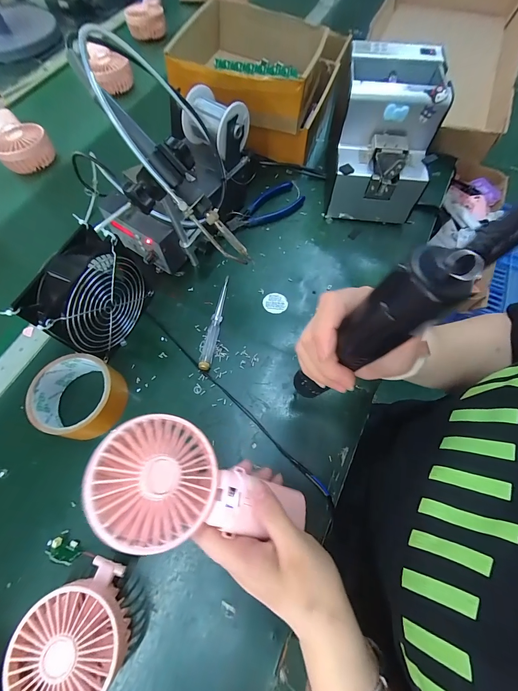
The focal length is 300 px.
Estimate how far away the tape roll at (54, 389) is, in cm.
34.1
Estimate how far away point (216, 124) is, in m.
0.366
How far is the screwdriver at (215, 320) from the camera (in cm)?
39.7
